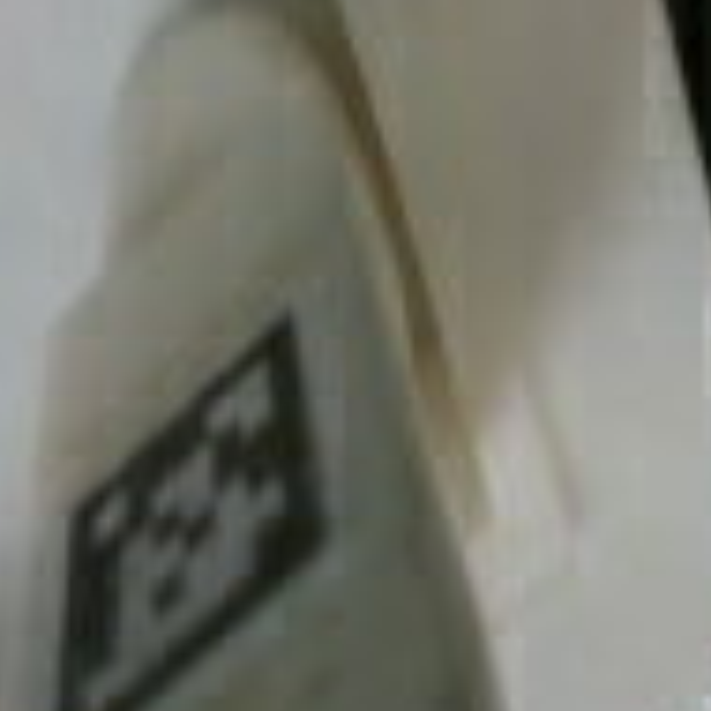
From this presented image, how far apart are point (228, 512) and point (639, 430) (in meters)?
0.058

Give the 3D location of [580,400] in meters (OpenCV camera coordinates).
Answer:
(0.022, 0.002, 0.122)

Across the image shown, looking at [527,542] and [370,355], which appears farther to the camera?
[527,542]

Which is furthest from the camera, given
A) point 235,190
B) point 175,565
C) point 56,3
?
point 56,3

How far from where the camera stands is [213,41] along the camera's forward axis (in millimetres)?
128

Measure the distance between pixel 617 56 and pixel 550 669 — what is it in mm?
38

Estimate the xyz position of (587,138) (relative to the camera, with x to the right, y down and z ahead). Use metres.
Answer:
(0.022, -0.012, 0.115)

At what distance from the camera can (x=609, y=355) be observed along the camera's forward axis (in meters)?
0.122

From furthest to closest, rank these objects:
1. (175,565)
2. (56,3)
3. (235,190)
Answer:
(56,3)
(235,190)
(175,565)

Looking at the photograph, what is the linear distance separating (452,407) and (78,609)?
0.161 ft

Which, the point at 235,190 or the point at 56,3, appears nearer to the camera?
the point at 235,190

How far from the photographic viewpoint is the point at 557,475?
0.124 meters

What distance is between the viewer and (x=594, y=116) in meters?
0.115

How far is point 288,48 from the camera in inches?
5.14

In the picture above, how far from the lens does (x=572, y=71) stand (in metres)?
0.114

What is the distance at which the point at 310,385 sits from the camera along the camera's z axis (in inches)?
3.29

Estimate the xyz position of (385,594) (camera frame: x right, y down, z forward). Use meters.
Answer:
(0.002, 0.008, 0.068)

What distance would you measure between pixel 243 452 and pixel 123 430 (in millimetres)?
16

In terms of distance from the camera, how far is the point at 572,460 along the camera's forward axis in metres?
0.123

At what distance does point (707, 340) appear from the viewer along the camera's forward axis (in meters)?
0.123
